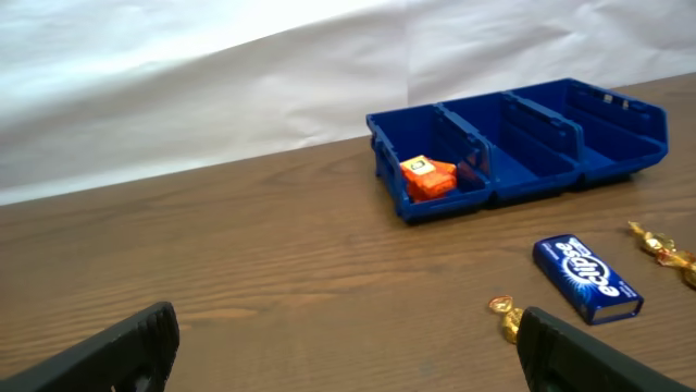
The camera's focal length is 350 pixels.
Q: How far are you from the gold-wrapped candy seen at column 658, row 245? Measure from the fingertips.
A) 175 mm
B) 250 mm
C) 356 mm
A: C
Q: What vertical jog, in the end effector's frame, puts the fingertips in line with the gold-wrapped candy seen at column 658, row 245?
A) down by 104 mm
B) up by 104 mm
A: A
